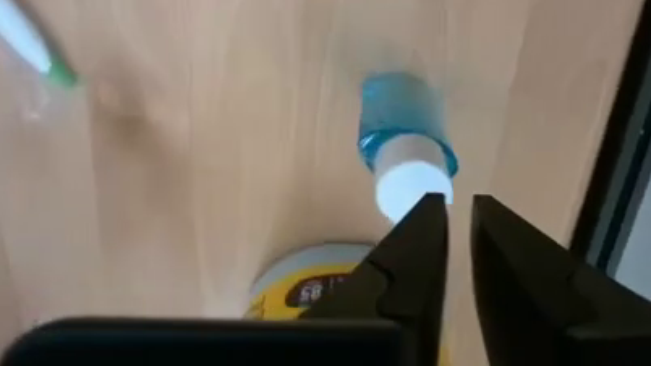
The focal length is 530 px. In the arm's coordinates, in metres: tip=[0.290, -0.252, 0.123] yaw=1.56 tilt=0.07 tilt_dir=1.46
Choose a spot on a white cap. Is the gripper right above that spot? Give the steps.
White cap: pixel (410, 169)
Spot straight below the gripper: (424, 114)
Offset right in the picture ≈ -0.006 m
Offset up in the picture ≈ -0.007 m
Picture right, in the arm's axes = (cos(yaw), sin(yaw)) = (cos(1.56), sin(1.56)) = (0.011, 1.000)
Picture up, in the arm's axes = (-sin(yaw), cos(yaw)) = (-1.000, 0.011)
Move = offset right × picture right + offset up × picture up = -0.006 × (0.011, 1.000) + (-0.007) × (-1.000, 0.011) = (0.007, -0.006) m
Target = tip + move = (0.290, -0.252) + (0.007, -0.006) = (0.297, -0.258) m
Distance to move = √(0.007² + (-0.006)²) = 0.009 m
Lined up (within 0.02 m)? 0.009 < 0.02, so yes
